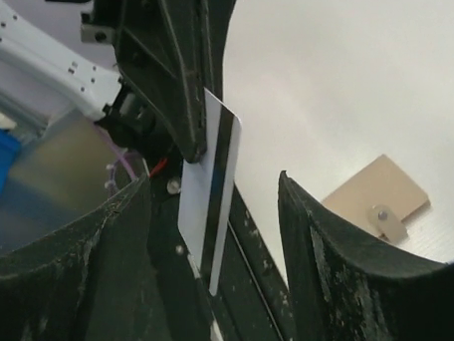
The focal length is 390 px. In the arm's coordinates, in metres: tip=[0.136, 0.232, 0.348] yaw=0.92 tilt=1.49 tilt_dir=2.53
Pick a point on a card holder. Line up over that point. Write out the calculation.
Card holder: at (376, 195)
Going straight down, the gripper lands at: (223, 192)
Offset right in the image ≈ 0.042 m
Offset up in the image ≈ 0.122 m
Image right, in the arm's axes = (cos(yaw), sin(yaw)) = (cos(0.92), sin(0.92)) = (0.606, 0.796)
Image up, in the arm's axes = (-sin(yaw), cos(yaw)) = (-0.796, 0.606)
Move = offset right · image right + offset up · image up = 0.042 · (0.606, 0.796) + 0.122 · (-0.796, 0.606) = (-0.072, 0.107) m
Target = tip + move = (0.136, 0.232) + (-0.072, 0.107) = (0.064, 0.339) m
Distance to move = √((-0.072)² + 0.107²) = 0.129 m
Lined up to begin with (within 0.02 m)? 0.129 ≥ 0.02, so no
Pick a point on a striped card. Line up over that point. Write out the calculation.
Striped card: at (210, 194)
Going straight down, the gripper lands at: (223, 192)
Offset right in the image ≈ -0.011 m
Offset up in the image ≈ 0.004 m
Image right, in the arm's axes = (cos(yaw), sin(yaw)) = (cos(0.92), sin(0.92)) = (0.606, 0.796)
Image up, in the arm's axes = (-sin(yaw), cos(yaw)) = (-0.796, 0.606)
Move = offset right · image right + offset up · image up = -0.011 · (0.606, 0.796) + 0.004 · (-0.796, 0.606) = (-0.010, -0.006) m
Target = tip + move = (0.136, 0.232) + (-0.010, -0.006) = (0.126, 0.226) m
Distance to move = √((-0.010)² + (-0.006)²) = 0.012 m
Lined up to begin with (within 0.02 m)? 0.012 < 0.02, so yes
